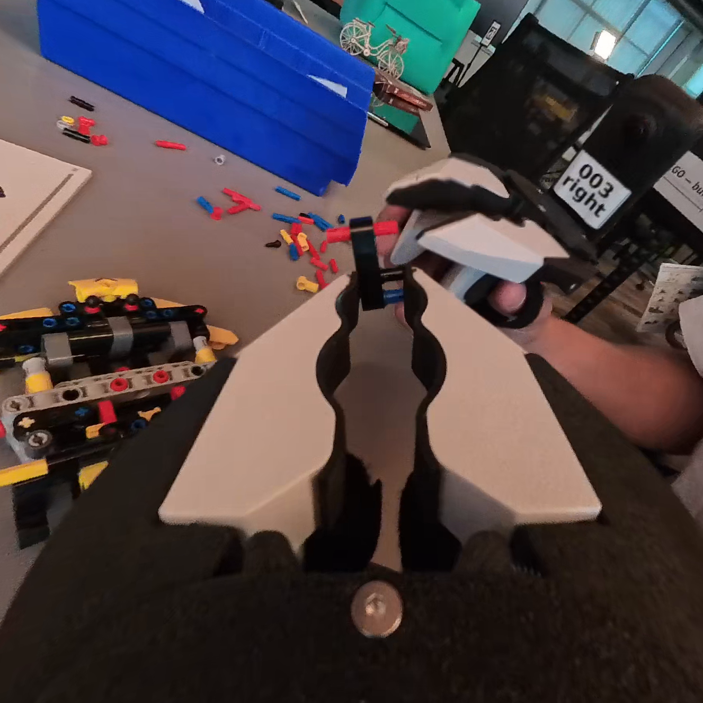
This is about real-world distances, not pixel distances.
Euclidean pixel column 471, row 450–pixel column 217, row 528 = 0.042 metres
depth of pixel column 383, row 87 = 0.921 metres
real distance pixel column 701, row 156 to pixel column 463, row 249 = 0.699 metres
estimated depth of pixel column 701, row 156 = 0.577 metres
